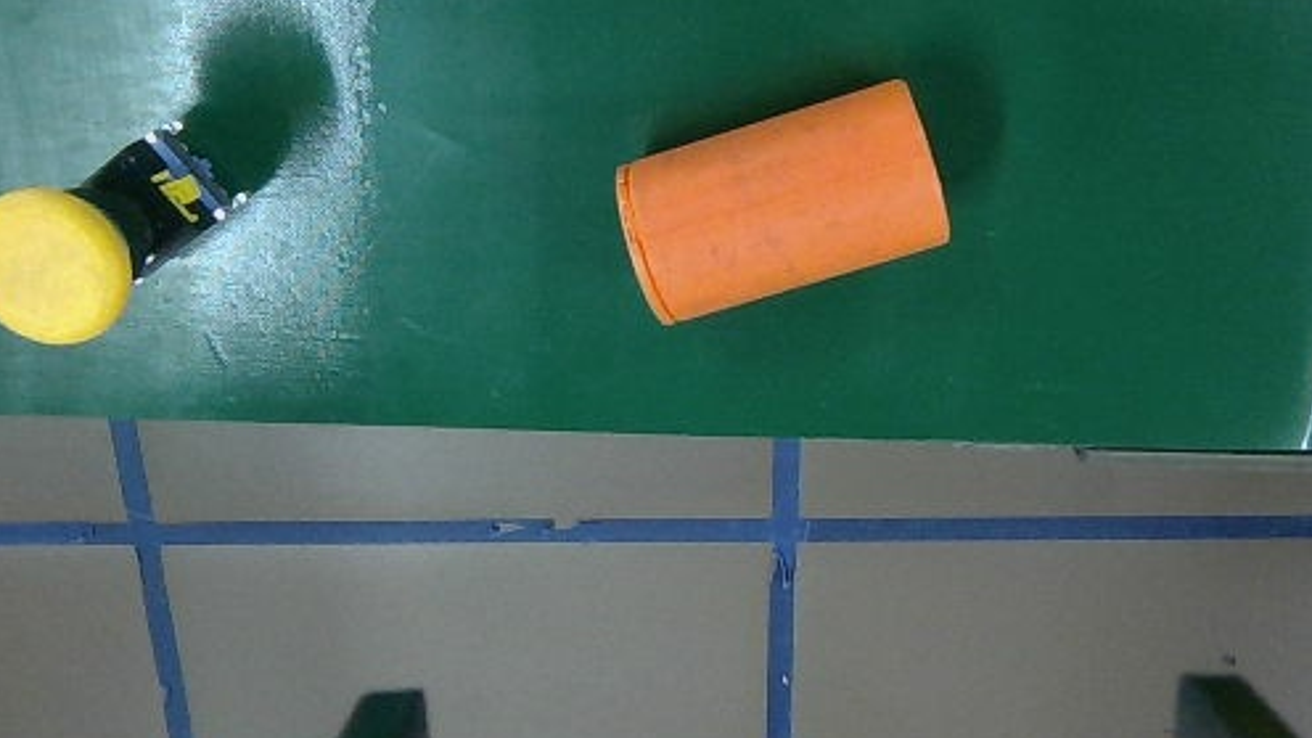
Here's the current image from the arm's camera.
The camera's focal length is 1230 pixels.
Someone wants to drag the orange cylinder to the yellow button. Do they drag it right or left in the picture? -> Left.
Suppose the fingers open to 6 centimetres. Is the orange cylinder too wide to slip between them? Answer yes or no. -> No.
